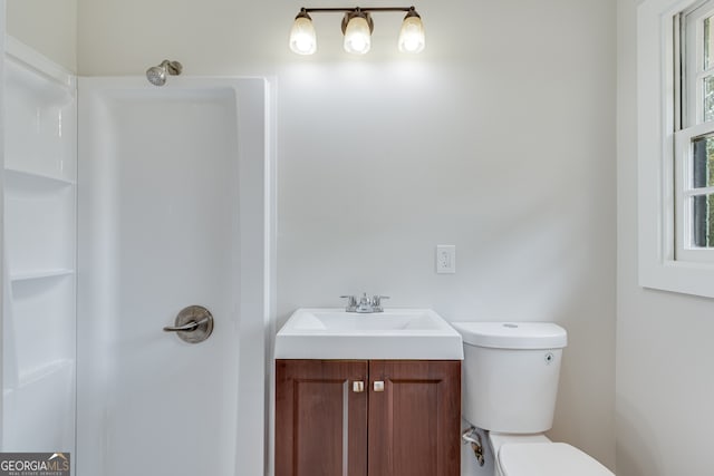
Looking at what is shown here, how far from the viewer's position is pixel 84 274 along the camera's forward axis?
1547 millimetres

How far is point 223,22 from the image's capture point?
1.62 metres

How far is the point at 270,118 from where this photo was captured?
1604 millimetres

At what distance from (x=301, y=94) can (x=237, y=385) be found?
1247mm

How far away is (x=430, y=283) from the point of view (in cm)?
162

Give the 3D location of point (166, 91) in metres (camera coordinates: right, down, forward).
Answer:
(-0.78, -0.60, 1.55)

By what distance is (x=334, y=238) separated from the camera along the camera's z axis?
1.62 m

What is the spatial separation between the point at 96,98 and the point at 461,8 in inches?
61.4

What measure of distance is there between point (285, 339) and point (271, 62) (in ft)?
3.77

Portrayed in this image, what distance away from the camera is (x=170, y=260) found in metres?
1.60

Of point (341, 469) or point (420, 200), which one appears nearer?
point (341, 469)

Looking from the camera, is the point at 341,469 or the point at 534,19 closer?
the point at 341,469

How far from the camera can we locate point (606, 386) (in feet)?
5.27

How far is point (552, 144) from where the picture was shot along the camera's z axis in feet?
5.30

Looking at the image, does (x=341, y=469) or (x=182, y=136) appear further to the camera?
(x=182, y=136)

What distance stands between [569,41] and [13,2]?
211cm

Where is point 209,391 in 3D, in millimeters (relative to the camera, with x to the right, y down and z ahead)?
(-615, 641, 1581)

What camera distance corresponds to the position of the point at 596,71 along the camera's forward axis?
1615mm

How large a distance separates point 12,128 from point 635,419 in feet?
8.30

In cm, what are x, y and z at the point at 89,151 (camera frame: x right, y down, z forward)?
(-109, -35, 155)

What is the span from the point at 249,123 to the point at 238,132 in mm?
58
